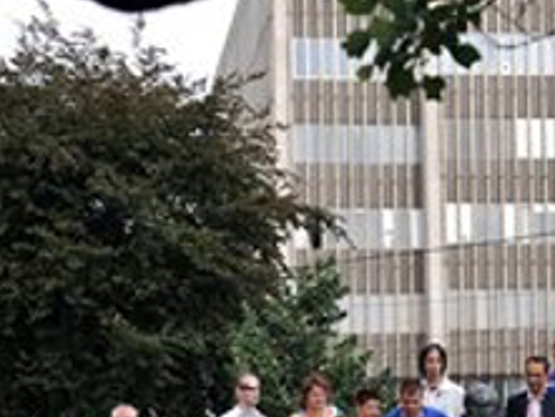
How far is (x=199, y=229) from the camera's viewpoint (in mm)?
31219

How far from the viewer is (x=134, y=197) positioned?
101 ft

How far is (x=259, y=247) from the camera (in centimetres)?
3215

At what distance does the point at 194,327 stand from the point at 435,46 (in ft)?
77.9

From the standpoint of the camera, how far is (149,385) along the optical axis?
31.0 metres

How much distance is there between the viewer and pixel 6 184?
1227 inches

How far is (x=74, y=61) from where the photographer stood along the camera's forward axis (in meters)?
33.3

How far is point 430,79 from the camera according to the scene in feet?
26.8

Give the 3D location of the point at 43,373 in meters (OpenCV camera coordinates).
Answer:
(-3.40, 2.41, 31.05)

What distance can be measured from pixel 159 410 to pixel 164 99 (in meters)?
4.77

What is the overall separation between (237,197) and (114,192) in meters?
2.14

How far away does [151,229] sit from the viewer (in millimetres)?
30905

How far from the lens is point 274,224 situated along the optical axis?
32.2 m

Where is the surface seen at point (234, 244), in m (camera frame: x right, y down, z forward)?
(-0.64, 0.55, 31.70)

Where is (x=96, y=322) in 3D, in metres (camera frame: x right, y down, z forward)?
(-2.64, 1.68, 31.09)
